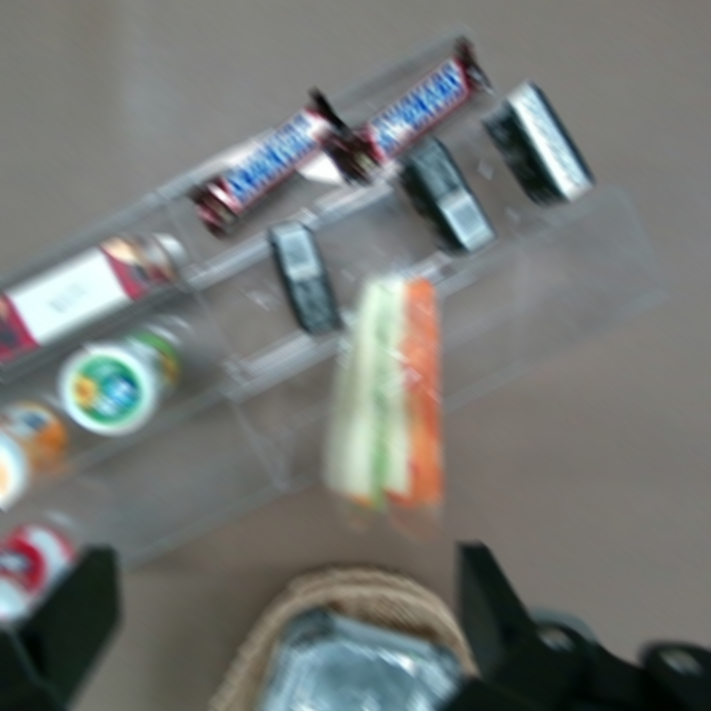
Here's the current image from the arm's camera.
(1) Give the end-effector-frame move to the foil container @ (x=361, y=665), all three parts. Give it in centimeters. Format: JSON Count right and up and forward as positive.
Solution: {"right_cm": 3.5, "up_cm": -26.1, "forward_cm": 31.3}
